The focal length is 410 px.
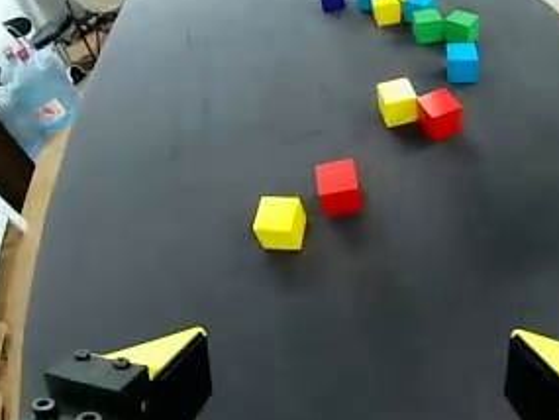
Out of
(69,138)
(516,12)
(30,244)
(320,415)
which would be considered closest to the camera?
(320,415)

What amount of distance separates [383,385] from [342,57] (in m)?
0.35

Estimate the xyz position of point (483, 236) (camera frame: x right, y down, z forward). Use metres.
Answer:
(0.151, 0.021, 0.281)

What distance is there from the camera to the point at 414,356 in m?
0.25

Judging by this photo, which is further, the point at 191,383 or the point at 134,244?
the point at 134,244

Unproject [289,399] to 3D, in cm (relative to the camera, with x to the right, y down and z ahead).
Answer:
(0.2, 12.7, 25.8)

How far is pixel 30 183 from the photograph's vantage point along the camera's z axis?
186.9 centimetres

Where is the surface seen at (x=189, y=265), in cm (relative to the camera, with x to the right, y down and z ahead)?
(-7.7, 4.7, 34.2)

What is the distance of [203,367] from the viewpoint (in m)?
0.11

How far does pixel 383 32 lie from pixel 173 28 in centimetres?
35.2

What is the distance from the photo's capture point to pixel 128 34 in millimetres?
663

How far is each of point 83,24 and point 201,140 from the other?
2.26 m

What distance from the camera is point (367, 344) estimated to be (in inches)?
10.39

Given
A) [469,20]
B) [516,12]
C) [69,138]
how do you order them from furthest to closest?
[69,138]
[516,12]
[469,20]

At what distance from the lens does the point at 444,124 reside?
0.33 meters

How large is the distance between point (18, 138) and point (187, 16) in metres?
1.72

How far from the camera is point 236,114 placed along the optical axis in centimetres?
43.8

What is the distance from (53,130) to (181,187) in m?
2.08

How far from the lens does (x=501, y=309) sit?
9.71 inches

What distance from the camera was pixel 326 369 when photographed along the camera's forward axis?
0.861ft

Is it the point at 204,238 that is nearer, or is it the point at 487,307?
the point at 487,307

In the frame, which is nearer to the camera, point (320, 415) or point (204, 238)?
point (320, 415)

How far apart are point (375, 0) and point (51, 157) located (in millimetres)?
1995
